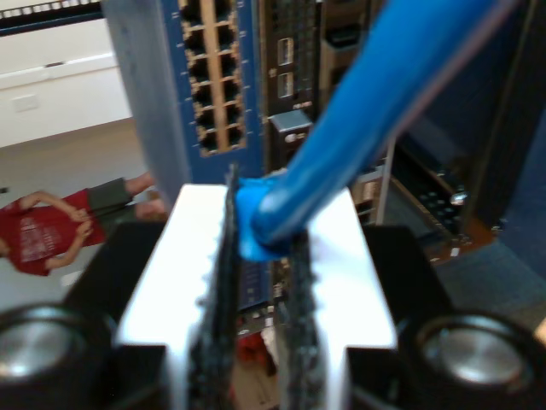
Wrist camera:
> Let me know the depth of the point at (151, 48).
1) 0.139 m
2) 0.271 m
2
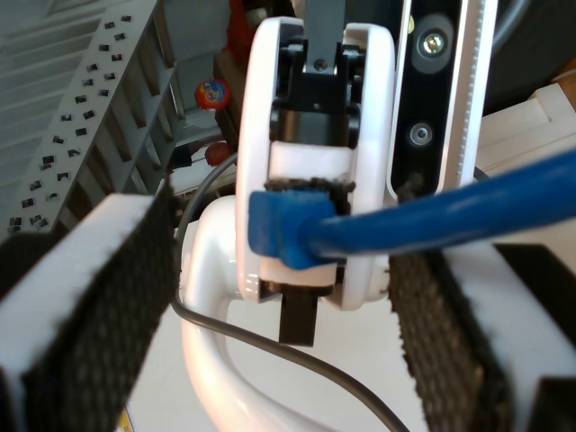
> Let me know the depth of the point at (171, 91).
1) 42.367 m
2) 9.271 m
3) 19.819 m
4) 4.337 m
4
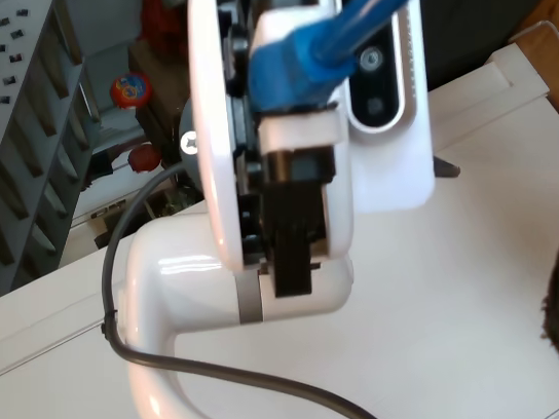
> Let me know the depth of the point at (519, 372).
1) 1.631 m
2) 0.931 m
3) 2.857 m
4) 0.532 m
1
